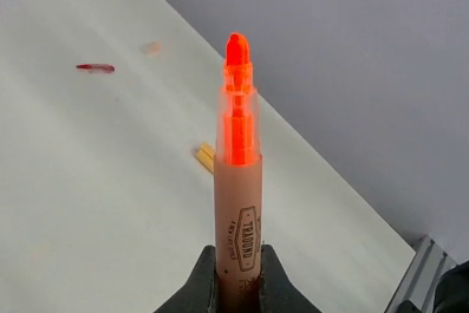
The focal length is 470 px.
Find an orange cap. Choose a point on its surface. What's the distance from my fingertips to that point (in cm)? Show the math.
Where the fingertips would meet: pixel (239, 255), depth ≈ 14.9 cm
Orange cap: pixel (239, 145), depth ≈ 9.7 cm
Ahead = object depth − fingertip depth = 9.7 − 14.9 = -5.2 cm
Right of the fingertips ≈ 0.1 cm
Down from the fingertips ≈ -2.9 cm
Distance = √(ahead² + right² + down²) = √((-5.2)² + 0.1² + (-2.9)²) = 6.0 cm
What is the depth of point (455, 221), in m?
0.768
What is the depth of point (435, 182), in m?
0.763
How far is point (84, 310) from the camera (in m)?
0.378
